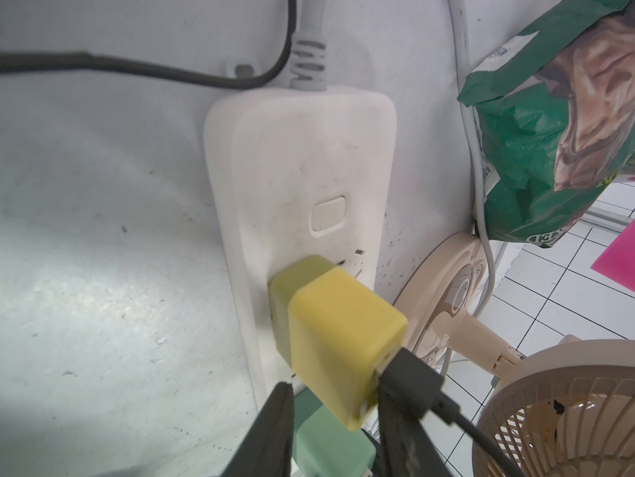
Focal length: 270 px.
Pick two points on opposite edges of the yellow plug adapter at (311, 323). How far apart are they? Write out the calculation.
Actual span ≈ 4.6 cm
Opposite edges: (269, 292), (379, 374)
Span in pixels = √((379 − 269)² + (374 − 292)²) = 137 px
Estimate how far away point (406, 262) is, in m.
0.239
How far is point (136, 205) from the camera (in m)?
0.083
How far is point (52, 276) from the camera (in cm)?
7.7
